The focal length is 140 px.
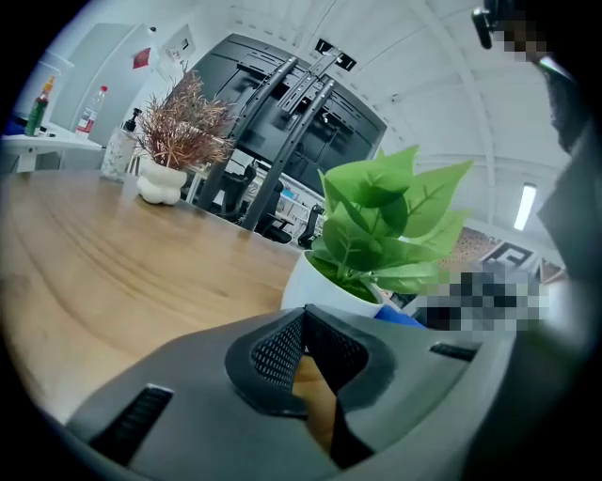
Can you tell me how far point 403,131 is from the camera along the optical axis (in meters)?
1.725

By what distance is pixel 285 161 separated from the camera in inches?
20.24

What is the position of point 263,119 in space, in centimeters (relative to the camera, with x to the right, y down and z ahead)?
(-17.2, -54.3, 51.4)

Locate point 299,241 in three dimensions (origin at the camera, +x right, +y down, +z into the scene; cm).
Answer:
(-4.7, 3.4, 257.0)

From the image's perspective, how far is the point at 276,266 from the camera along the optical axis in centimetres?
28.7

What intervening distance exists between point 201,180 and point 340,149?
1.956 metres

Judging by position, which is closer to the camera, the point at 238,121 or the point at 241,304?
the point at 241,304

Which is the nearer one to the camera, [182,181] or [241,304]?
[241,304]

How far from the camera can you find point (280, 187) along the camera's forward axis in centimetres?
199.3

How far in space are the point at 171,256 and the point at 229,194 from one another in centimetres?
153.9

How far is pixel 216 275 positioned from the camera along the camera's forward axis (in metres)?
0.163

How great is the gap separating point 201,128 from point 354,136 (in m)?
0.768

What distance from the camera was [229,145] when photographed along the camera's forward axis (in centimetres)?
29.0

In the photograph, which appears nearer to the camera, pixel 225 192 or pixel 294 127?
pixel 294 127

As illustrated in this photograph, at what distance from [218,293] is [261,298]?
5.5 cm

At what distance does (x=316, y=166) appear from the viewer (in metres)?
0.651

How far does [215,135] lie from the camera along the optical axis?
0.748 feet

